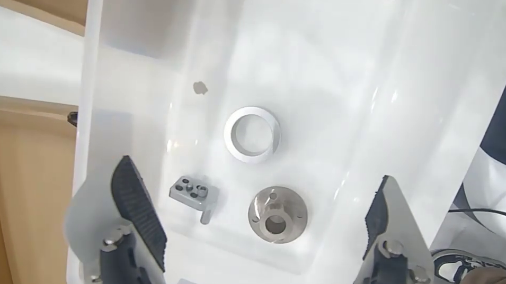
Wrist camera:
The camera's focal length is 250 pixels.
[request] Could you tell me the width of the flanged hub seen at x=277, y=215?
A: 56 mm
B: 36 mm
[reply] A
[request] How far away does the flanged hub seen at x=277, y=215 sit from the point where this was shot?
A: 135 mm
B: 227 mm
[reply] B
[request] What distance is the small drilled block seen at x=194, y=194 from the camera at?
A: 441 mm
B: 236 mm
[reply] B
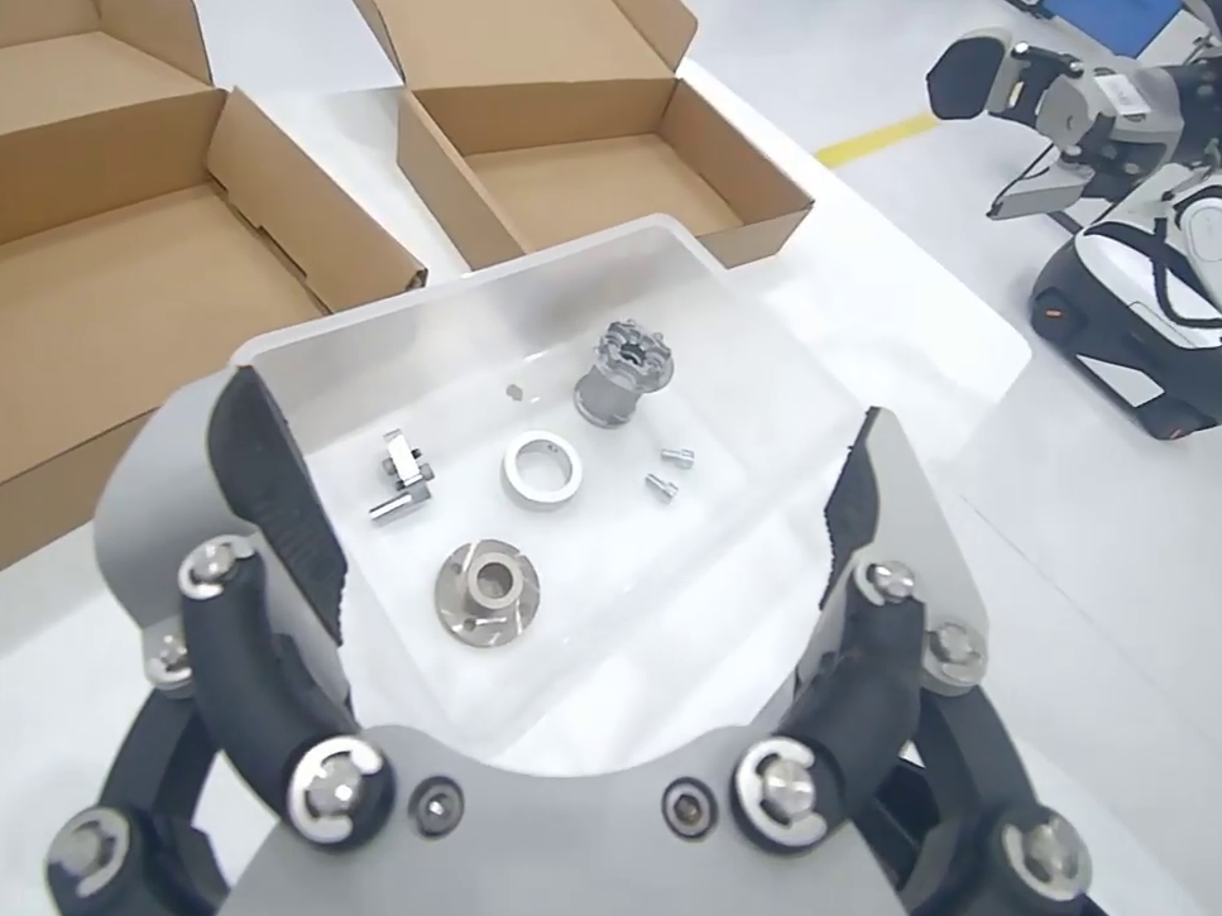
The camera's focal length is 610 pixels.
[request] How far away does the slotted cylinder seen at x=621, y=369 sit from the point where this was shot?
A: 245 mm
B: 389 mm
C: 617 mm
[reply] B
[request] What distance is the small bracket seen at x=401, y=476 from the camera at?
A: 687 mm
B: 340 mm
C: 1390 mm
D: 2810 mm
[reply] B
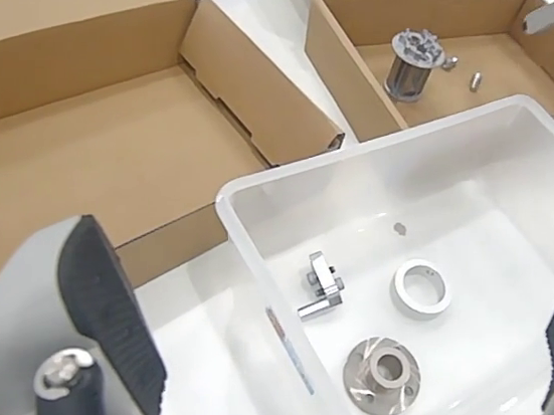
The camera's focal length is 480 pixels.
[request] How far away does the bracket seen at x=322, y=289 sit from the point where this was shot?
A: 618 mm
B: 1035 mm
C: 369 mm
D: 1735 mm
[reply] C
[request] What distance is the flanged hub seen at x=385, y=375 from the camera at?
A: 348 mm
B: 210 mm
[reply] A
